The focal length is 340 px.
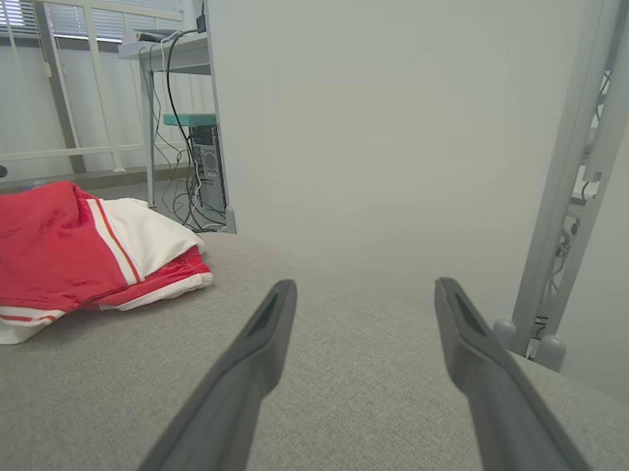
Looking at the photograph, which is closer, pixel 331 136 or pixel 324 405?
pixel 324 405

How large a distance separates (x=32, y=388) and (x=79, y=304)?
0.07 m

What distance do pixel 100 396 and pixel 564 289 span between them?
553 millimetres

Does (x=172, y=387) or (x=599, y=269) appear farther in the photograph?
(x=599, y=269)

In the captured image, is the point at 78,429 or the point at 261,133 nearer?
the point at 78,429

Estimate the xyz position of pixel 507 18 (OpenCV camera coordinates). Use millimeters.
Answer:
(261, -297, 422)

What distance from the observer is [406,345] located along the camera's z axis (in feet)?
0.98

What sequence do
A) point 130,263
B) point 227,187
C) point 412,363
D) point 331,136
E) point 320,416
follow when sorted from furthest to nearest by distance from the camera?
point 227,187
point 331,136
point 130,263
point 412,363
point 320,416

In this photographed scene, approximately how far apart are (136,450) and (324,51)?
2.318ft

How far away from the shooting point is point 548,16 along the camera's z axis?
0.39m

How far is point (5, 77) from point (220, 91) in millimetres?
1312

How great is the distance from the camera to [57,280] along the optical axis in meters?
0.32

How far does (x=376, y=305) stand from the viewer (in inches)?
15.00

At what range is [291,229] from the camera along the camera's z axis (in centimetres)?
94.7

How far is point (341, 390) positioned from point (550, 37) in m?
0.48

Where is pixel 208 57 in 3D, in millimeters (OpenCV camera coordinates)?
(-315, -536, 1051)

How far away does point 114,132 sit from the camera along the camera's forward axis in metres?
1.94

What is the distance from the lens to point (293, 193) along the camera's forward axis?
0.90 metres

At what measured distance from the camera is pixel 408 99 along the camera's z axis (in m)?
0.57

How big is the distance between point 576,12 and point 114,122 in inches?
82.77

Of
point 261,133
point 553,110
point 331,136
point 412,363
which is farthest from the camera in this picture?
point 261,133

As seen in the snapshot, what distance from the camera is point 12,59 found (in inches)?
63.55

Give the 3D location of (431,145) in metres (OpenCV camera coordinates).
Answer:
(0.198, -0.154, 0.556)
